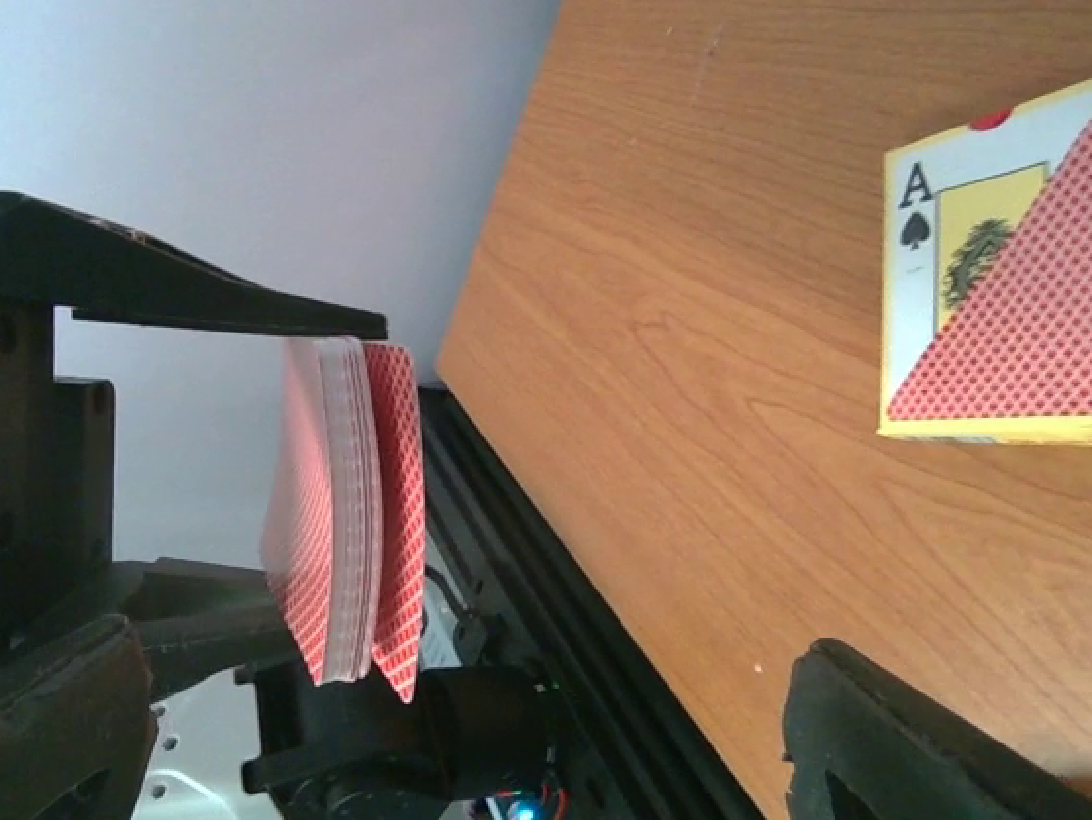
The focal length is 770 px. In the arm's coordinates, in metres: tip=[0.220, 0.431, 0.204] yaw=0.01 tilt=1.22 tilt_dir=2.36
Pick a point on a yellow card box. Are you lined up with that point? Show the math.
Yellow card box: at (963, 185)
Going straight down, the gripper lands: right of the image
Error right in the image ≈ -0.018 m
Error up in the image ≈ 0.128 m
Image right, in the arm's axes = (cos(yaw), sin(yaw)) = (cos(0.01), sin(0.01)) = (1.000, 0.010)
Image up, in the arm's axes = (-sin(yaw), cos(yaw)) = (-0.010, 1.000)
Move = error right × image right + error up × image up = -0.018 × (1.000, 0.010) + 0.128 × (-0.010, 1.000) = (-0.019, 0.128) m
New position = tip + move = (0.220, 0.431) + (-0.019, 0.128) = (0.201, 0.559) m
Length of the move = √((-0.019)² + 0.128²) = 0.129 m
Lined up (within 0.02 m)? 0.129 ≥ 0.02, so no
